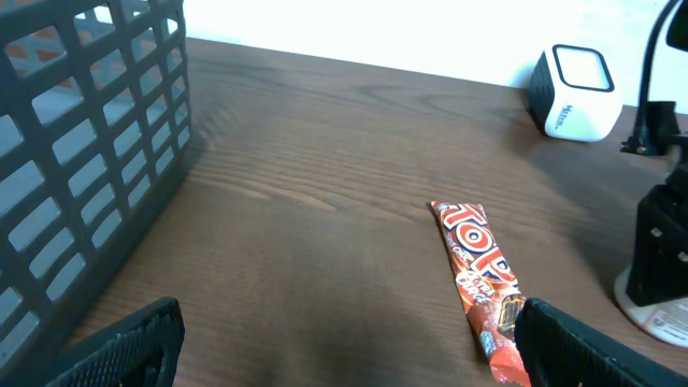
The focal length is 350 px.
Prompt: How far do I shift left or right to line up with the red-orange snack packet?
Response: 10.4 cm right, roughly.

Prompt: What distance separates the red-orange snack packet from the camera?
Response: It's roughly 24.5 cm from the lens.

